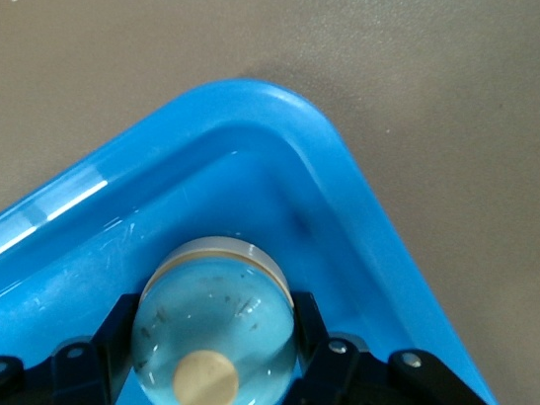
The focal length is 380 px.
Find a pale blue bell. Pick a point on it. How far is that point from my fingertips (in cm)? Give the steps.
Where the fingertips would meet: at (216, 308), depth ≈ 16.4 cm
Pale blue bell: at (214, 327), depth ≈ 11.8 cm
Forward = object depth − fingertip depth = 11.8 − 16.4 = -4.6 cm
Right of the fingertips ≈ 0.3 cm
Down from the fingertips ≈ -1.1 cm
Straight-line distance = √(forward² + right² + down²) = √((-4.6)² + 0.3² + (-1.1)²) = 4.7 cm
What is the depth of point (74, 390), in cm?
8.8
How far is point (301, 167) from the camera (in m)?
0.12
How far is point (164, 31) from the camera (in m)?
0.15
